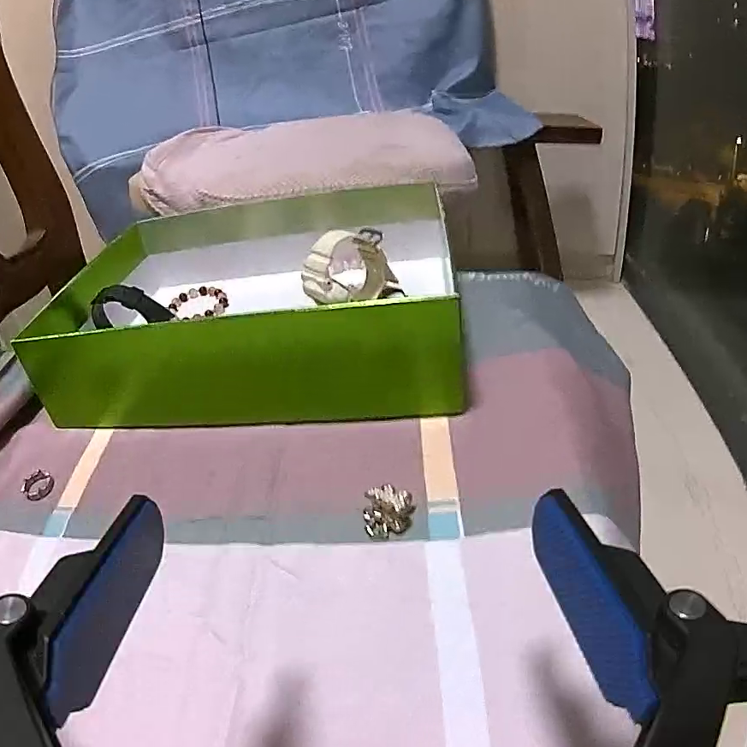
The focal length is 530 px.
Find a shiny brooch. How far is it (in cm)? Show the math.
Location: (388, 512)
Endpoints: (363, 515), (415, 507)
Apparent size = √((415 − 363)² + (515 − 507)²) = 53 px
True size ≈ 2.4 cm
Distance from the camera = focal length × true size ÷ apparent size = 530 × 2.4 ÷ 53 = 24.0 cm
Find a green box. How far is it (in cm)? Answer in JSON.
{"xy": [256, 371], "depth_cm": 27.6}
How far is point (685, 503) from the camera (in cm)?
67.6
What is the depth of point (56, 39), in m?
0.855
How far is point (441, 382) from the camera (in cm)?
27.0
